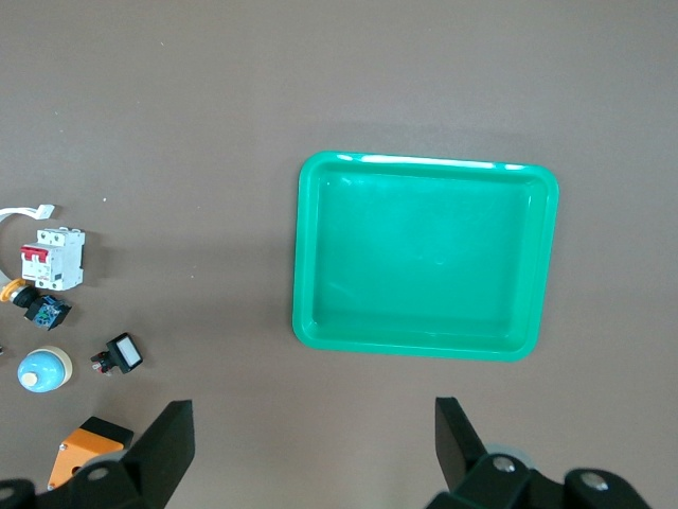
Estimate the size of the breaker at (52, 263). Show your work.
Physical size ≈ 8.0 cm
Endpoints: (52, 229), (52, 290)
Size in the image = 290 − 229 = 61 px
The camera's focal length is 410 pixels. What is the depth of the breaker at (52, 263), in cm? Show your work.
Distance from the camera = focal length × physical size ÷ size in the image = 410 × 8.0 ÷ 61 = 53.8 cm
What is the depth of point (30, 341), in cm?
59.6
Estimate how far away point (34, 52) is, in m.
0.530
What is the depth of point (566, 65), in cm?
51.8
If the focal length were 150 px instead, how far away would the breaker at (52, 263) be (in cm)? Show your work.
Distance from the camera = focal length × physical size ÷ size in the image = 150 × 8.0 ÷ 61 = 19.7 cm
